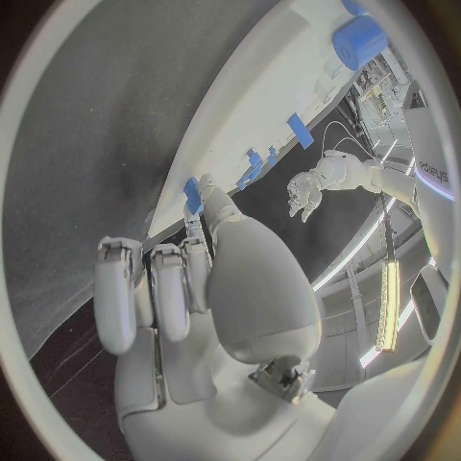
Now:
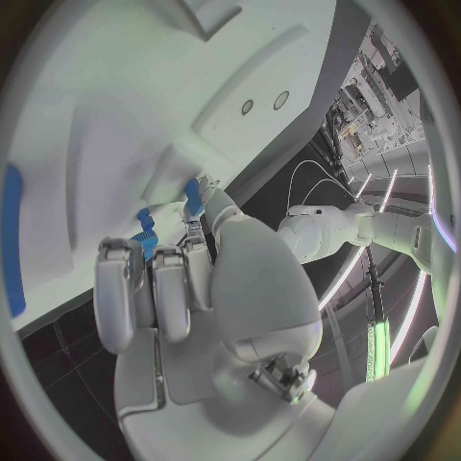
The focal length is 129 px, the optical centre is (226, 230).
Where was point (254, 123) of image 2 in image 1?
[315, 110]
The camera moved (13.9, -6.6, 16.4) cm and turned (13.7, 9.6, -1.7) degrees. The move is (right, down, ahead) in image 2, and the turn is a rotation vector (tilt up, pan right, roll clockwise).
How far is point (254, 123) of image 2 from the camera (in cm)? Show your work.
Match in image 1: (315, 110)
Lens distortion: too large to triangulate
Depth by eye ~ 11.8 cm
